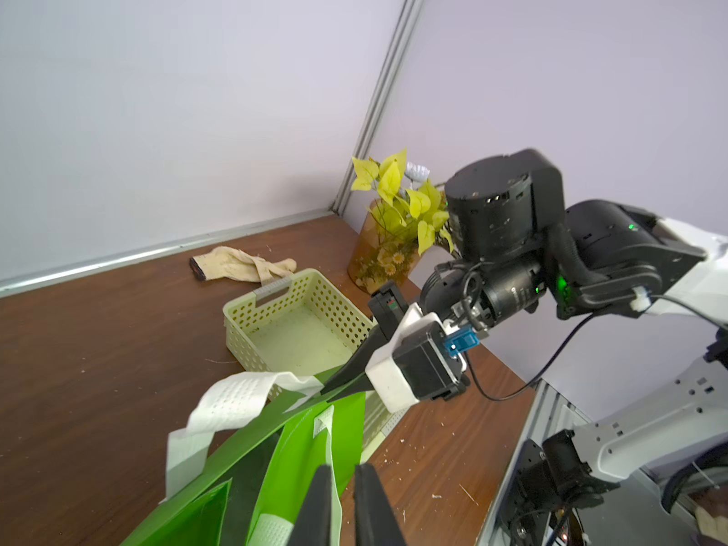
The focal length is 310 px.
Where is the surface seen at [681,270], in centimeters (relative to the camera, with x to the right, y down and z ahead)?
(22.3, -0.1, 23.7)

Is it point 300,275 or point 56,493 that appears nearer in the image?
point 56,493

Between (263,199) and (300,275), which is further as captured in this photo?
(263,199)

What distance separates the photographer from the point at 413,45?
73.3cm

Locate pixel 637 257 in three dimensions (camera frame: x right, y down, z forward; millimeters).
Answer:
(188, -9, 231)

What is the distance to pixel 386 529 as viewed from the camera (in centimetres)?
6.5

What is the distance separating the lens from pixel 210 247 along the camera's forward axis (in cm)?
63.8

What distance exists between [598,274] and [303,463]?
0.872ft

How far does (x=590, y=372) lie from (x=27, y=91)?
41.69 inches

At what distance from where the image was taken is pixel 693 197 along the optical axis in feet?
1.81

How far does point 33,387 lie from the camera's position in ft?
1.14

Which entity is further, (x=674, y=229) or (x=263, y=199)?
(x=263, y=199)

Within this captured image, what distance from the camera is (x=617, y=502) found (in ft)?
1.95

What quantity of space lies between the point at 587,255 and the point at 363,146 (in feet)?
2.34

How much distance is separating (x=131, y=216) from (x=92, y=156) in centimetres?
11.4

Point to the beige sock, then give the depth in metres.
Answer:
[241,267], 0.616 metres

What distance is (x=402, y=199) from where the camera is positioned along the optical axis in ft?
2.06

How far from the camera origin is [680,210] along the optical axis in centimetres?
56.3
